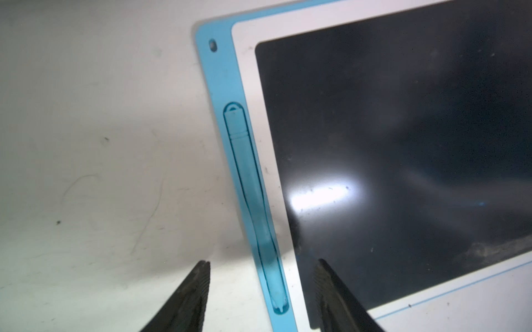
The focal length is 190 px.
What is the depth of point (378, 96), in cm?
10.0
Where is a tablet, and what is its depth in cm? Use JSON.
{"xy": [379, 95], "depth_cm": 10.0}
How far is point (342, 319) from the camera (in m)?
0.07
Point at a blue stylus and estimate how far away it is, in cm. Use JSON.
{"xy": [233, 111], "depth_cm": 9.1}
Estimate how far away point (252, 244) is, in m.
0.11
